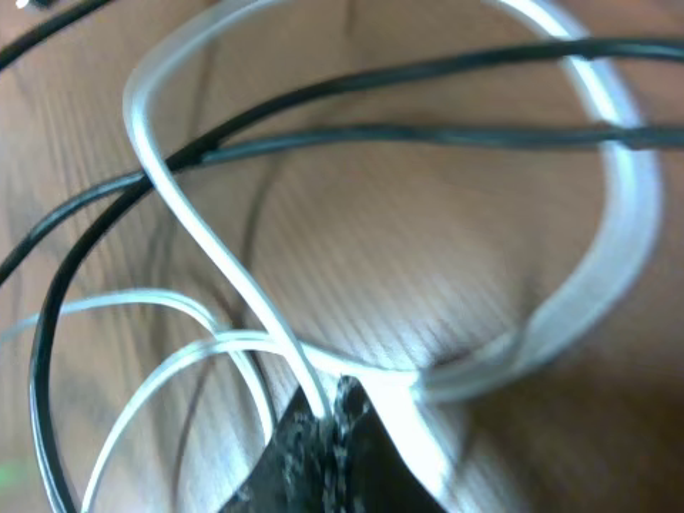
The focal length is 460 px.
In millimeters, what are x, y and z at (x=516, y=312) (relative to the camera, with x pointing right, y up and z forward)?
(41, -13, 112)

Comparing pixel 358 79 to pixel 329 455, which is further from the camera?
pixel 358 79

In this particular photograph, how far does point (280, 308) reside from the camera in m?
0.14

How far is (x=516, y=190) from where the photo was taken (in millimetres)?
117

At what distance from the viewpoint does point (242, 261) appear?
15.6cm

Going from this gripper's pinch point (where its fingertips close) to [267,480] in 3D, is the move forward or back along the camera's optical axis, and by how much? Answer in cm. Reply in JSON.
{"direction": "back", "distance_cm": 3.3}

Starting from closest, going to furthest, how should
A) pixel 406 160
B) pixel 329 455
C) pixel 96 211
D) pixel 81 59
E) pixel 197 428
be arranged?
pixel 329 455 < pixel 406 160 < pixel 197 428 < pixel 96 211 < pixel 81 59

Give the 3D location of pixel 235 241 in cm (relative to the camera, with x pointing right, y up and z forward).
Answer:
(-3.7, 0.5, 15.9)

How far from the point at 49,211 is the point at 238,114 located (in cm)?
12.6

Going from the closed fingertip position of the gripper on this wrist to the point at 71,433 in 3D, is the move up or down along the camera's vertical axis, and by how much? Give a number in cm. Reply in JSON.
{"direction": "down", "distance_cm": 4.0}

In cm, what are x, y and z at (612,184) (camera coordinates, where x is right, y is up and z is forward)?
(6.1, 1.6, 10.7)

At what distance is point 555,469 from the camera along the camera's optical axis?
103 millimetres

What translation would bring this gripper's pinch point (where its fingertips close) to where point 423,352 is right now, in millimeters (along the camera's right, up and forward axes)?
(27, 10, 26)

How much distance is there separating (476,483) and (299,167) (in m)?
0.10

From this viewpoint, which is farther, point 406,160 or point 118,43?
point 118,43

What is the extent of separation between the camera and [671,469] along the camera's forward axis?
94 mm

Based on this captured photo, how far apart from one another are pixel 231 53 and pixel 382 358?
129 mm

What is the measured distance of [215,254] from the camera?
0.16 m

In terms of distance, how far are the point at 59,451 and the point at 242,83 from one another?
170mm

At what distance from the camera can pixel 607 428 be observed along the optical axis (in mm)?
100

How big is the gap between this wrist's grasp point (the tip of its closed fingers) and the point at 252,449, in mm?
58

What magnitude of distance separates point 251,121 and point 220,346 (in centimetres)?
8.0

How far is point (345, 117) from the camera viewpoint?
0.14 metres

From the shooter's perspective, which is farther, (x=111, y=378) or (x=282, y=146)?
(x=111, y=378)

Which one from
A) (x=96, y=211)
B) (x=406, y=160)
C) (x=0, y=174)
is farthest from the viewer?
(x=0, y=174)

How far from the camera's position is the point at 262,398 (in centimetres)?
14.3

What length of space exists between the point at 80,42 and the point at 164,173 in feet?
0.41
